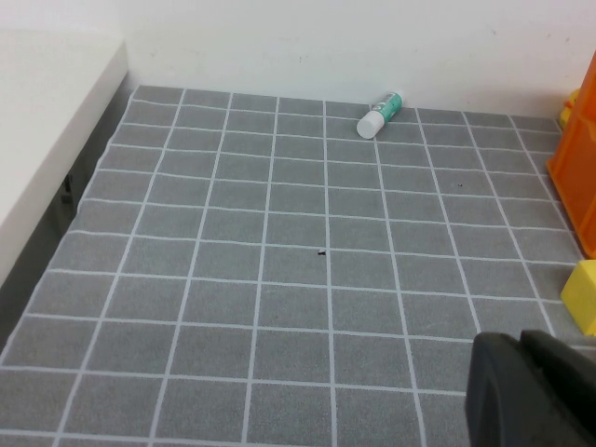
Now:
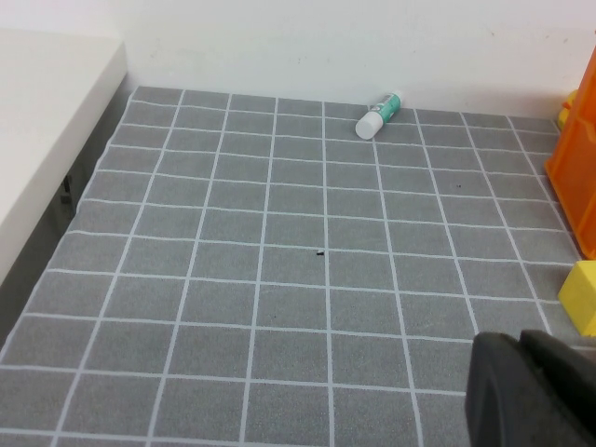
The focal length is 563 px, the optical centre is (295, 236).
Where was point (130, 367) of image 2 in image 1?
[132, 367]
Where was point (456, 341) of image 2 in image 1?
[459, 341]
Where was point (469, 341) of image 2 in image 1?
[471, 341]
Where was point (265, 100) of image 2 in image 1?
[266, 99]
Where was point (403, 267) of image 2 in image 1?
[405, 267]
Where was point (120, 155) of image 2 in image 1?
[121, 154]
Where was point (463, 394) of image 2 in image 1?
[464, 394]
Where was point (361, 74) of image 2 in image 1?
[362, 72]
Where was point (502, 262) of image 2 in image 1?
[504, 261]
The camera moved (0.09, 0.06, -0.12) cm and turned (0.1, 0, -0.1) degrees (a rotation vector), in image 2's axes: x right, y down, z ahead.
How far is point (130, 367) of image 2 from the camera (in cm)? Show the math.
Same point in image 1: (132, 367)
Lens distortion: small
With the camera's turn undone = (132, 367) rotated by (-0.1, 0, 0.1) degrees = (132, 368)
Disparity in x = 132 − 130 = 2 px, too small to triangulate
Depth ≈ 31.3 cm
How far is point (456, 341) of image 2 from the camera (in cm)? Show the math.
Same point in image 1: (459, 341)
Lens distortion: small
With the camera's turn undone = (459, 341) rotated by (-0.1, 0, 0.1) degrees = (459, 342)
Disparity in x = 459 − 456 = 3 px, too small to triangulate
Depth ≈ 35.0 cm
